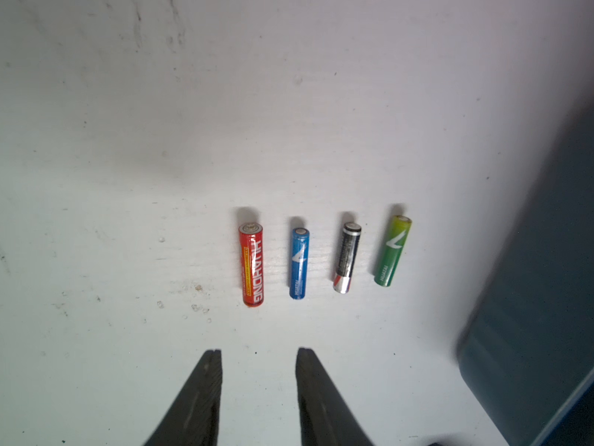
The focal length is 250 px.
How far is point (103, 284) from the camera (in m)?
0.150
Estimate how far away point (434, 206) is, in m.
0.149
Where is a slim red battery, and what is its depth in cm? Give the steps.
Pixel: (251, 229)
Opposite edges: (250, 222), (252, 306)
Apparent span = √((252 - 250)² + (306 - 222)²) = 84 px
Real span ≈ 4.8 cm
Distance from the camera = focal length × real span / apparent span = 250 × 4.8 / 84 = 14.3 cm
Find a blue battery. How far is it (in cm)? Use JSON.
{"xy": [300, 234], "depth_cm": 14.1}
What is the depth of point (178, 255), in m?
0.147
